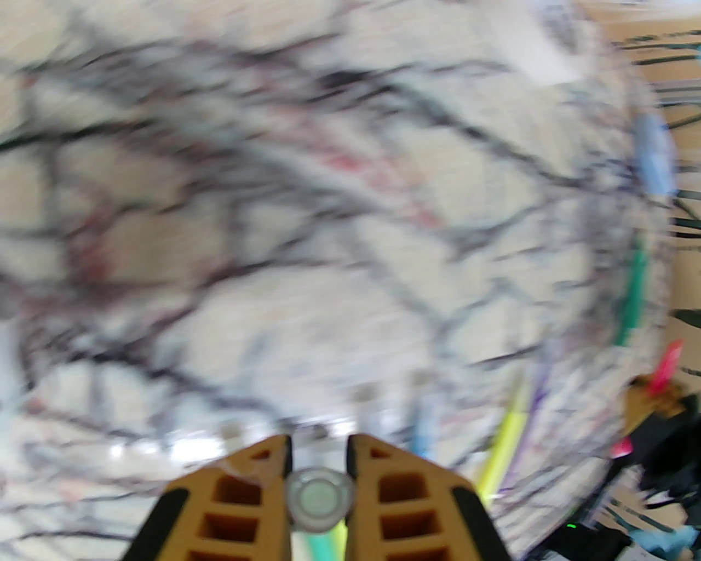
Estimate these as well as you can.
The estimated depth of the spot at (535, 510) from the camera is 28 cm.
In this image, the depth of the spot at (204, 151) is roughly 13 cm.
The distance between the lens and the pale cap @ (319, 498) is 6 cm.
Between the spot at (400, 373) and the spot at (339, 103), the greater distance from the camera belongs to the spot at (400, 373).
